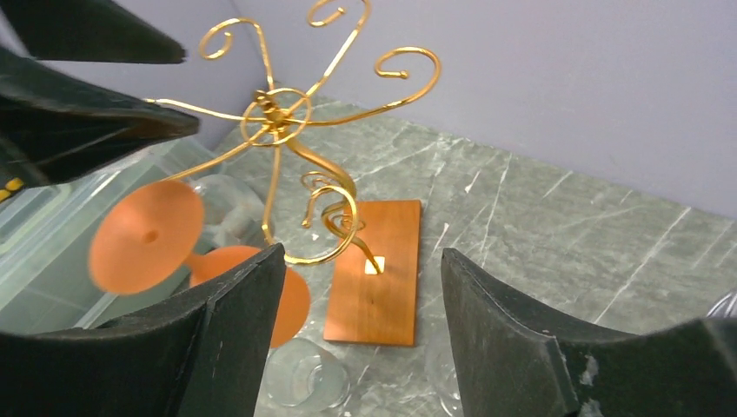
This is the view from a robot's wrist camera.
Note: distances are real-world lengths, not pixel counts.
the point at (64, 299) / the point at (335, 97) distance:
21.6 inches
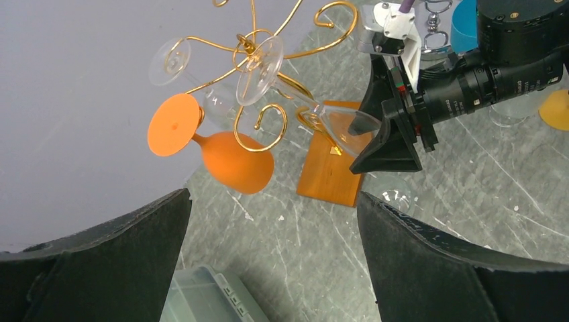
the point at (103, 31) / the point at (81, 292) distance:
20.4 inches
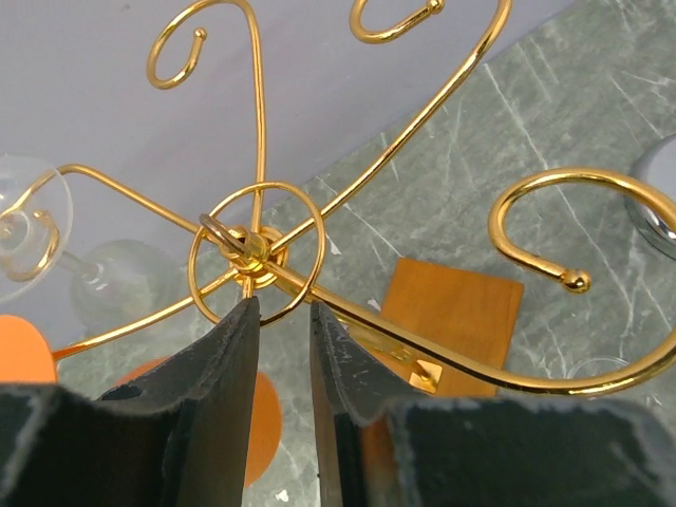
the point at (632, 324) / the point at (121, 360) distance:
20.6 inches
